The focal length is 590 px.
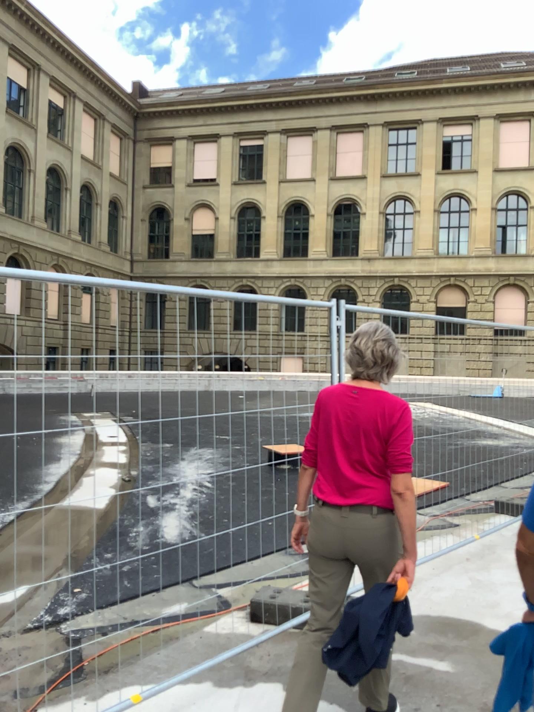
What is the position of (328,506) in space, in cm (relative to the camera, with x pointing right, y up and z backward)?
(24, -62, -238)

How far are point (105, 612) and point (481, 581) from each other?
2589 millimetres

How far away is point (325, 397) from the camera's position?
2445 millimetres

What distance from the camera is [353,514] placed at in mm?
2322

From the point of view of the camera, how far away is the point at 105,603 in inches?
152

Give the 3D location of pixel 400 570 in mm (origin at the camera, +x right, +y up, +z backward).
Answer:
(508, -830, -2256)

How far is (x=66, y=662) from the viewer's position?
3.10 meters

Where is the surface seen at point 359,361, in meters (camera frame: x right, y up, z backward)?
(0.37, -0.03, -2.38)

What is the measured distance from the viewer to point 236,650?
10.6ft

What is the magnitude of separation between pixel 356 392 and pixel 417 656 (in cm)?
180

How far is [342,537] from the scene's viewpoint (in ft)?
7.64

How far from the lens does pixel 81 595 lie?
3818mm

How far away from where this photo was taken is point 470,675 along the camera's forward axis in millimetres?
3000

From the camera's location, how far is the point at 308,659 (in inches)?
90.5
